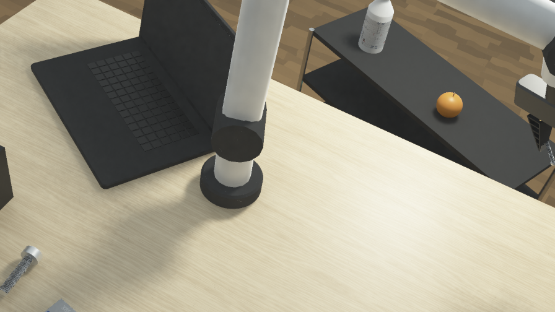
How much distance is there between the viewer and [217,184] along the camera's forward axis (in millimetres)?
1269

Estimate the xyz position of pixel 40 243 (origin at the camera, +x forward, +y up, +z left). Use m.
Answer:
(1.178, -0.140, 0.378)

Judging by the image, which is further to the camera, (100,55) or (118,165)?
(100,55)

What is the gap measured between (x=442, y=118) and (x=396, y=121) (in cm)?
22.3

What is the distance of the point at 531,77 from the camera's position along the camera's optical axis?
1.172 metres

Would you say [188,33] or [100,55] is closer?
[188,33]

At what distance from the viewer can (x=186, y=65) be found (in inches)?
55.46

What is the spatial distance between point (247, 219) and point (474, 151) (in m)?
0.657

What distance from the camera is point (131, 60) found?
149.4 centimetres

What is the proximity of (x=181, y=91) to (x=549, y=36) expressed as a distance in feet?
2.335

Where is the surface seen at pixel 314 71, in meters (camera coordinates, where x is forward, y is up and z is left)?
(2.048, 0.235, -0.104)

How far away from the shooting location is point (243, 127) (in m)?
1.147

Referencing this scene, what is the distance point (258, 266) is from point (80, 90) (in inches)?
19.98

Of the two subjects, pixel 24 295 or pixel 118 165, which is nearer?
pixel 24 295

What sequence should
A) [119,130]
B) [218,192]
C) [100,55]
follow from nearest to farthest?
1. [218,192]
2. [119,130]
3. [100,55]

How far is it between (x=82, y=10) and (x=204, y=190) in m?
0.579

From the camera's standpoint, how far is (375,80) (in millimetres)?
1808

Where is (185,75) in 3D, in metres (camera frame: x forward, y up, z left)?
(1.421, 0.156, 0.177)

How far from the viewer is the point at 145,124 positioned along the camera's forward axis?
1.374 metres

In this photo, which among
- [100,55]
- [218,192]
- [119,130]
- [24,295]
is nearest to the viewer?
[24,295]

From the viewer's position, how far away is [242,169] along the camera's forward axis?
124.4 cm

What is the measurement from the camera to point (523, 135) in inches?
68.66

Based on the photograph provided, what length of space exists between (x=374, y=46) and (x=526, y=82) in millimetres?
732
